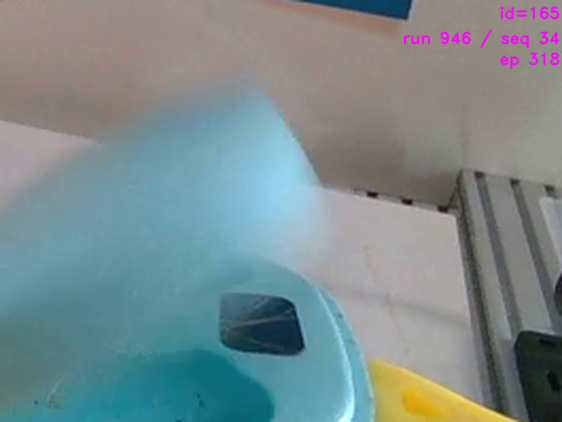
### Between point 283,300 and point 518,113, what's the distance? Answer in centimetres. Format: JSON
{"value_cm": 68.3}

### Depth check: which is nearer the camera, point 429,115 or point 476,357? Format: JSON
{"value": "point 476,357"}

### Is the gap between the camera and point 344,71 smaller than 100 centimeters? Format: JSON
{"value": true}

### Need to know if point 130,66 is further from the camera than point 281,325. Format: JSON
{"value": true}

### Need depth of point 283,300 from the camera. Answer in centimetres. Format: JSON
{"value_cm": 8.6}

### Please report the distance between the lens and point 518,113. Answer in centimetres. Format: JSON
{"value_cm": 73.4}

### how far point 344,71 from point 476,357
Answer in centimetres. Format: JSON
{"value_cm": 27.2}

